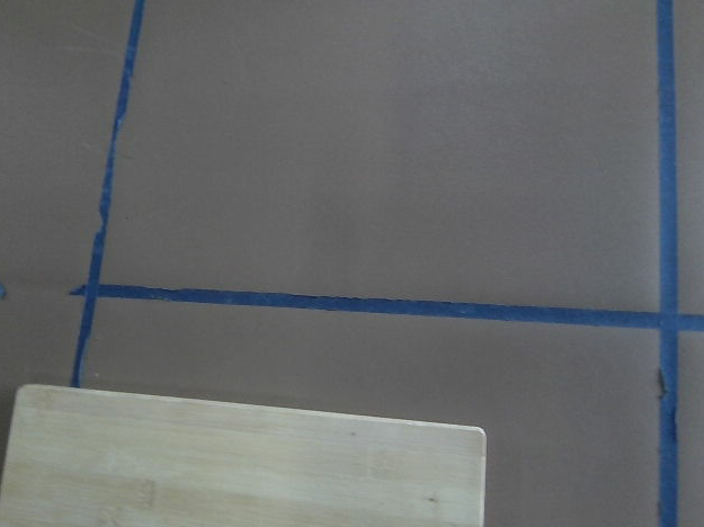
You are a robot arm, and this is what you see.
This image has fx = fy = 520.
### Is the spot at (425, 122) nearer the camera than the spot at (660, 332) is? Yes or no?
No

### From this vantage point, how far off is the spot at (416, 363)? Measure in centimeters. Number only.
35

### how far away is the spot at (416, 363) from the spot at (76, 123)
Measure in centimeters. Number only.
34

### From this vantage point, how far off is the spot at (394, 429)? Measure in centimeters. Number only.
33

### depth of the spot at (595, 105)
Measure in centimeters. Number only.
35

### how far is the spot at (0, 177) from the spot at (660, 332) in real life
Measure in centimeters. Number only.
52

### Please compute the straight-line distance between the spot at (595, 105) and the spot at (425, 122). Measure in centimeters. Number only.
11

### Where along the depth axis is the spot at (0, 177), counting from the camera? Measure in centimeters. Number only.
44

